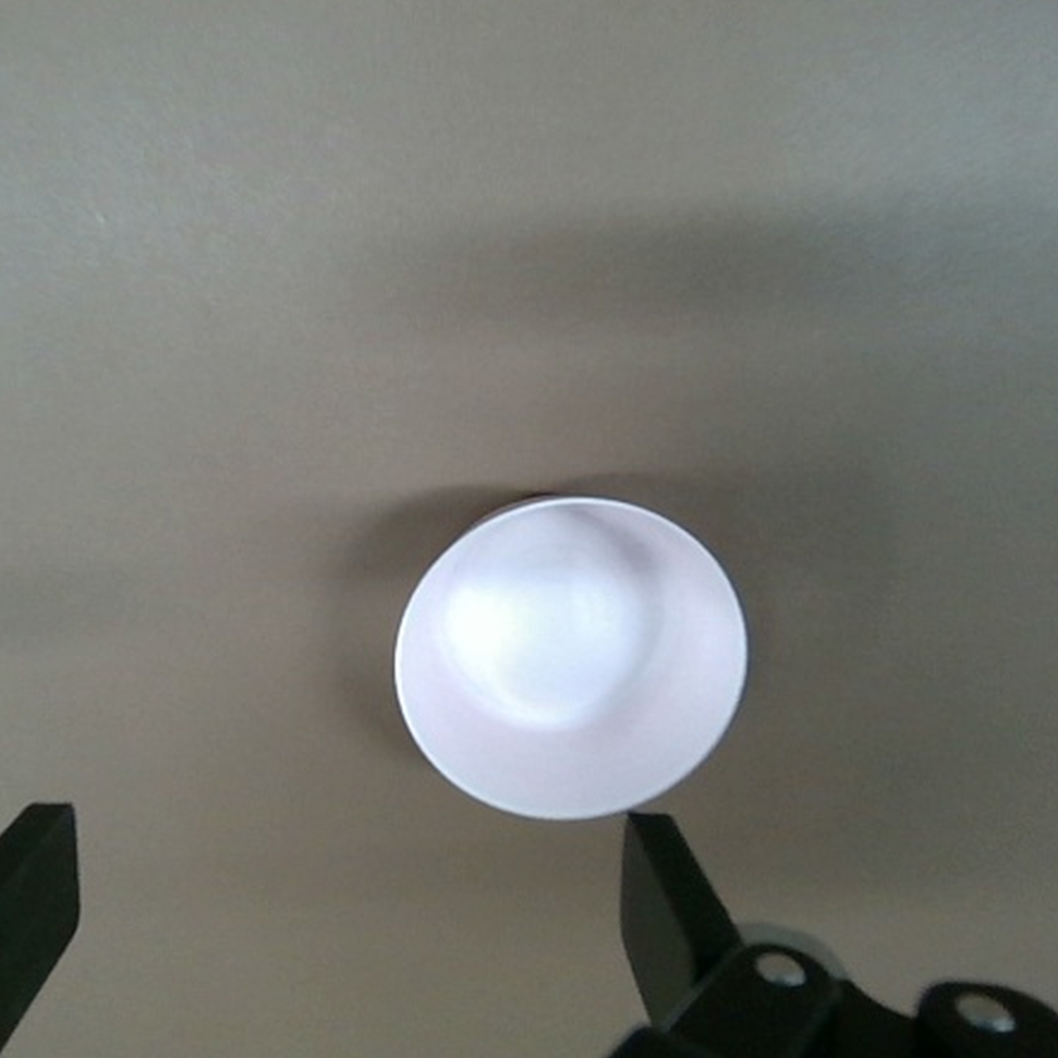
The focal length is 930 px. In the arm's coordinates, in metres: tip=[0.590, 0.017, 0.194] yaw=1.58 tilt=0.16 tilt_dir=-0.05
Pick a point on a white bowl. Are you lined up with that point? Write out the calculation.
White bowl: pixel (575, 640)
Where the gripper would land: (386, 554)
Gap right in the picture ≈ 0.072 m
Gap up in the picture ≈ -0.035 m
Picture right, in the arm's axes = (cos(yaw), sin(yaw)) = (cos(1.58), sin(1.58)) = (-0.009, 1.000)
Picture up, in the arm's axes = (-sin(yaw), cos(yaw)) = (-1.000, -0.009)
Move = gap right × picture right + gap up × picture up = 0.072 × (-0.009, 1.000) + (-0.035) × (-1.000, -0.009) = (0.034, 0.072) m
Target = tip + move = (0.590, 0.017) + (0.034, 0.072) = (0.624, 0.089) m
Distance to move = √(0.034² + 0.072²) = 0.080 m
Lined up (within 0.02 m)? 0.080 ≥ 0.02, so no
